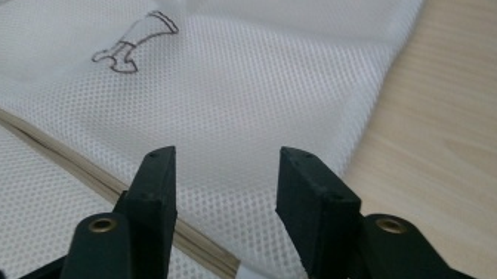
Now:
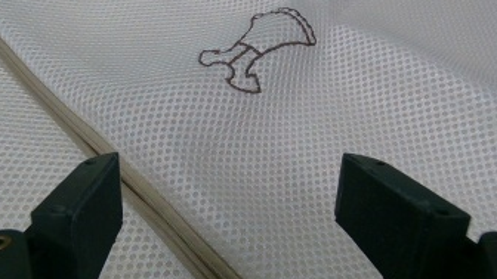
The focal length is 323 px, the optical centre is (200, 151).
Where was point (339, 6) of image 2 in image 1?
[198, 3]
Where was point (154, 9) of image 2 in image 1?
[62, 33]
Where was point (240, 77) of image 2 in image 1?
[120, 63]
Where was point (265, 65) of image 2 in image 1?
[139, 52]
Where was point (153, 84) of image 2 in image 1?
[60, 81]
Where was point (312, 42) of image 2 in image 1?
[175, 30]
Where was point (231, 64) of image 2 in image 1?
[113, 56]
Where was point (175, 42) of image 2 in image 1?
[77, 51]
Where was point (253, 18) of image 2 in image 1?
[133, 23]
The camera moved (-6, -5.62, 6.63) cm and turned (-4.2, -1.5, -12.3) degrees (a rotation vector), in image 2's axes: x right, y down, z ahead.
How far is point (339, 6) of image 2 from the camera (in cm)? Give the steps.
Match in image 1: (198, 3)
Lens distortion: small
With the camera's turn undone = (198, 3) rotated by (4.2, 1.5, 12.3) degrees = (242, -23)
Disparity in x = 242 - 339 = -97 px
Pixels from centre = 242 - 200 = 42 px
Depth = (focal length * move right - pixels from centre * move ahead) / disparity = (323 * (-6) - 42 * 6.63) / (-97) = (-1938 - 278.46) / (-97) = -2216.46 / (-97) = 22.9 cm
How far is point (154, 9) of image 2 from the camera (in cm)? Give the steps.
Match in image 1: (62, 33)
Lens distortion: small
With the camera's turn undone = (62, 33) rotated by (4.2, 1.5, 12.3) degrees = (99, -20)
Disparity in x = 99 - 154 = -55 px
Pixels from centre = 99 - 200 = -101 px
Depth = (focal length * move right - pixels from centre * move ahead) / disparity = (323 * (-6) - (-101) * 6.63) / (-55) = (-1938 - (-669.63)) / (-55) = -1268.37 / (-55) = 23.1 cm
